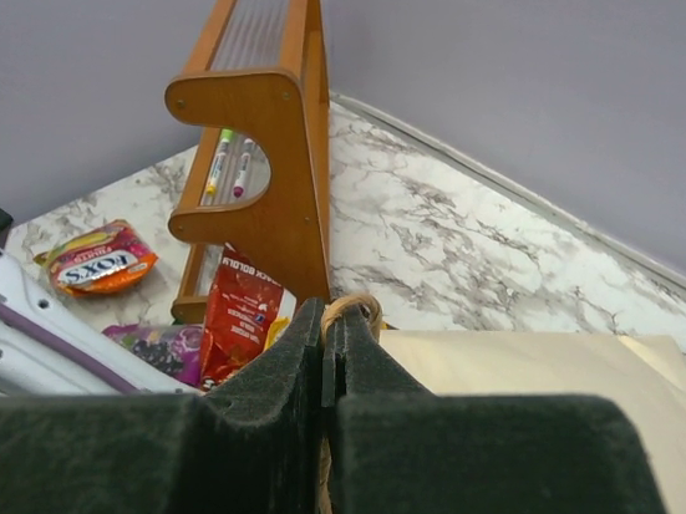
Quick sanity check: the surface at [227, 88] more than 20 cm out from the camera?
Yes
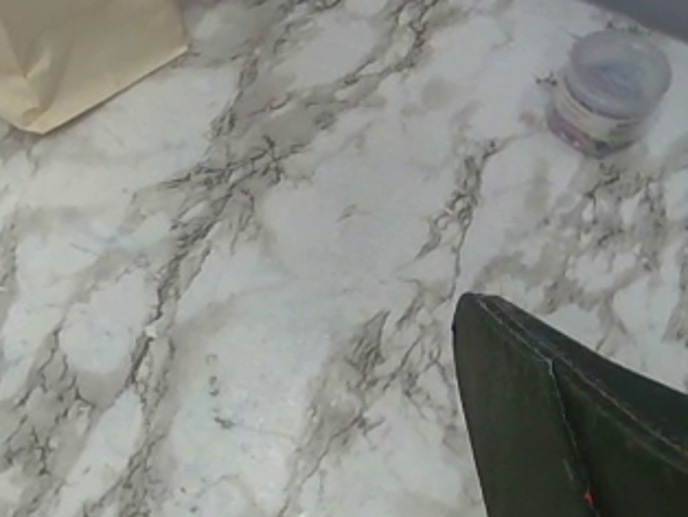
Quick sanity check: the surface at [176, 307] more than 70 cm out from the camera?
No
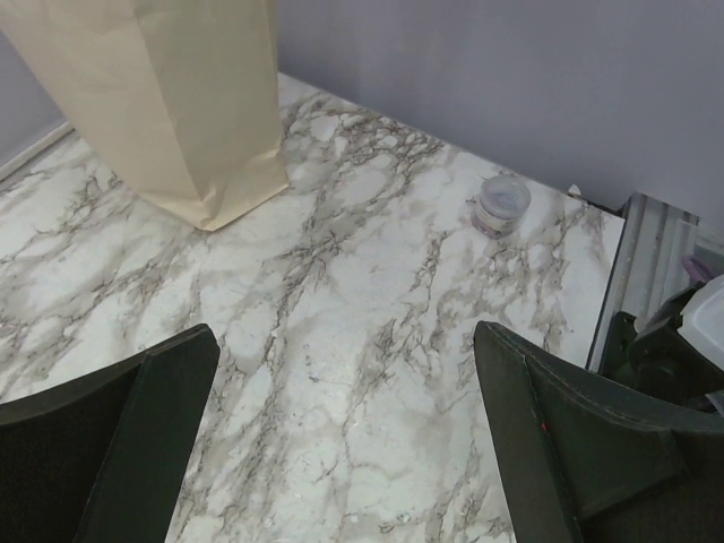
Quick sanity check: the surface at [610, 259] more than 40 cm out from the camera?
Yes
